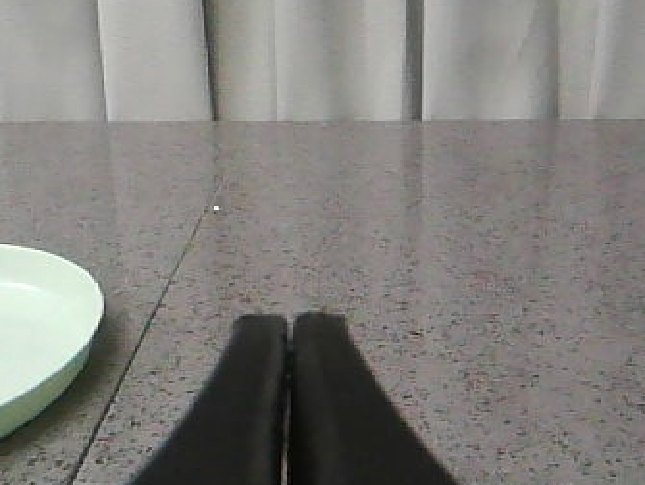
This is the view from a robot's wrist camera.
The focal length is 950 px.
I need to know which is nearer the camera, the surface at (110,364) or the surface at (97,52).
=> It's the surface at (110,364).
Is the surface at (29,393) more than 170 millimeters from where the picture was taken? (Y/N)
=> Y.
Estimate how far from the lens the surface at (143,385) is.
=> Roughly 386 millimeters from the viewpoint.
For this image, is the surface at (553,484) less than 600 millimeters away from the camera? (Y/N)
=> Y.
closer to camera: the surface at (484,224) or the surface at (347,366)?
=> The surface at (347,366).
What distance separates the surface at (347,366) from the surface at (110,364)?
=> It comes to 317 millimeters.
